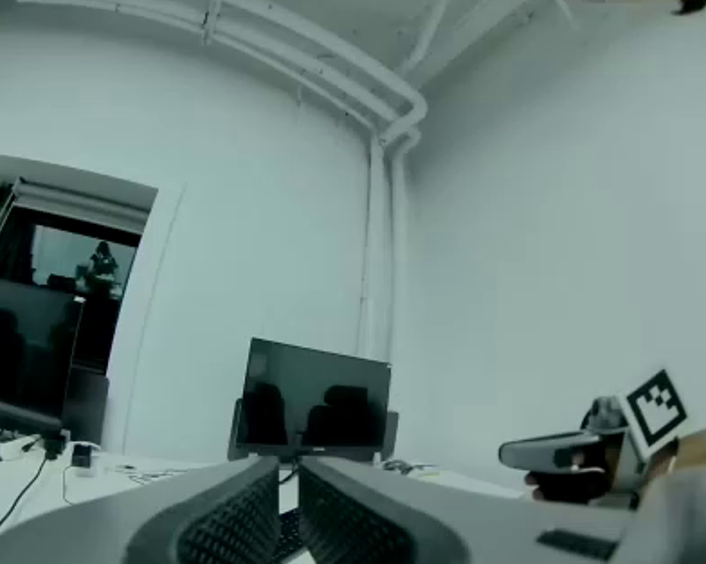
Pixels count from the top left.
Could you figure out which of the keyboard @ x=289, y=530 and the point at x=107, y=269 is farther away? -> point at x=107, y=269
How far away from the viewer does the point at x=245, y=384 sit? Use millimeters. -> 773
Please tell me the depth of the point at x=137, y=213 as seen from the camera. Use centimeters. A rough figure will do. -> 101
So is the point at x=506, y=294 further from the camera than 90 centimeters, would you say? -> Yep.
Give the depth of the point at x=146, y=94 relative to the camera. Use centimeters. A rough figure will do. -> 100
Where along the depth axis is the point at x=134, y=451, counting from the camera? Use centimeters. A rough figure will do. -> 62
